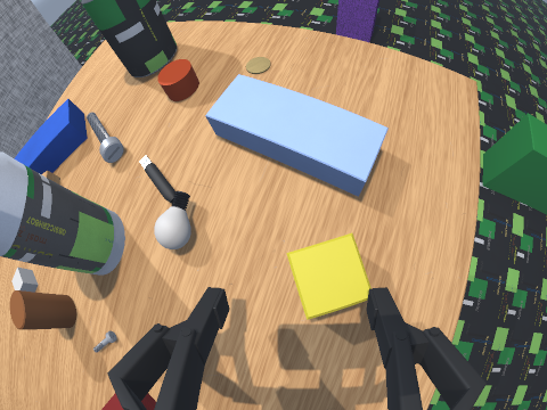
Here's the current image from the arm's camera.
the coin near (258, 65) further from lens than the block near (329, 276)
Yes
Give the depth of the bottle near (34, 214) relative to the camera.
4.3 in
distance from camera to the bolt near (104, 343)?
6.6 in
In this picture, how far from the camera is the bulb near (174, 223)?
6.6 in
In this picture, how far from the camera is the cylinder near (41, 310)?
5.7 in
